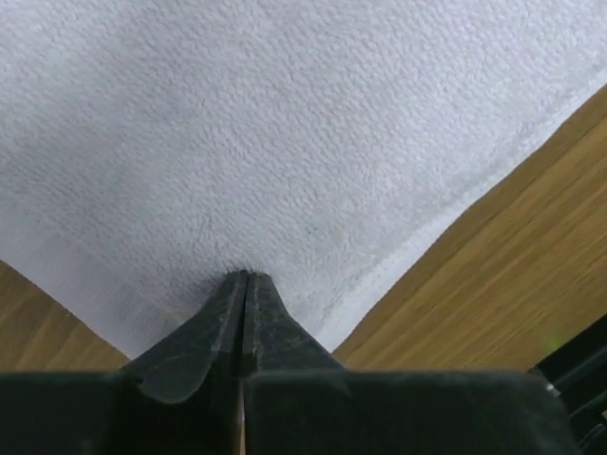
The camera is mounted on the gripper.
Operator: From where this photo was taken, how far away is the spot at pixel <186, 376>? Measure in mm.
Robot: About 74 mm.
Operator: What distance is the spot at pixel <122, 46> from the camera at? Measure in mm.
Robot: About 103 mm.
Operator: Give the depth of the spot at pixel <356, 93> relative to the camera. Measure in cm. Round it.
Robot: About 12 cm.
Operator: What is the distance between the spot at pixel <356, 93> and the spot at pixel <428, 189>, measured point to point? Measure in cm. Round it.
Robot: About 4 cm.
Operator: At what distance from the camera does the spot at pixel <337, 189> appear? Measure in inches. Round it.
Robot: About 5 in.
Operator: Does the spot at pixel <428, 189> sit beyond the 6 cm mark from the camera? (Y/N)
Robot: Y.
